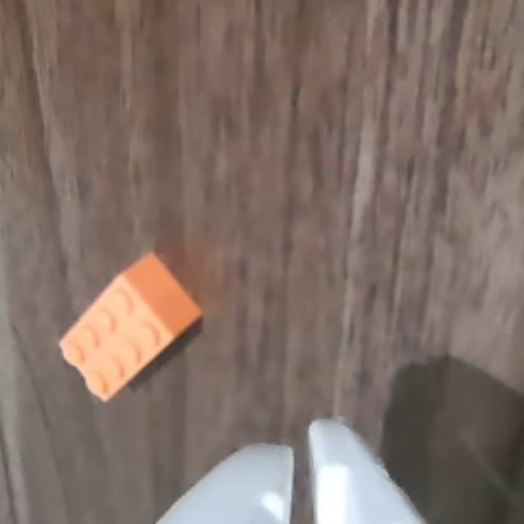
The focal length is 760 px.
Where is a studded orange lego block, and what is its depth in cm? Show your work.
Location: (132, 327)
Edges: (99, 294), (157, 360)
Apparent size = sqrt((157 - 99)**2 + (360 - 294)**2) = 88 px
Physical size ~ 1.7 cm
Depth = focal length * physical size / apparent size = 760 * 1.7 / 88 = 14.7 cm
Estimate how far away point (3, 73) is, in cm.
15.6
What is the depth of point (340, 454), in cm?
9.1
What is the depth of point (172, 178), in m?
0.137
